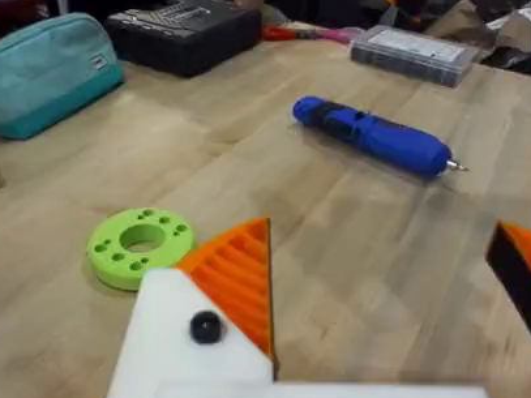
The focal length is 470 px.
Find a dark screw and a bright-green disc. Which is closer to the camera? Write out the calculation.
Dark screw: at (205, 322), depth ≈ 12.9 cm
Bright-green disc: at (141, 239), depth ≈ 42.1 cm
Depths: 12.9 < 42.1
Closer to the camera: dark screw
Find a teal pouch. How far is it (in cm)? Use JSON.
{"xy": [29, 80], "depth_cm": 55.0}
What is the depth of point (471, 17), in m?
1.343
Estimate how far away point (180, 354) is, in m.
0.123
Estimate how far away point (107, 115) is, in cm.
61.4
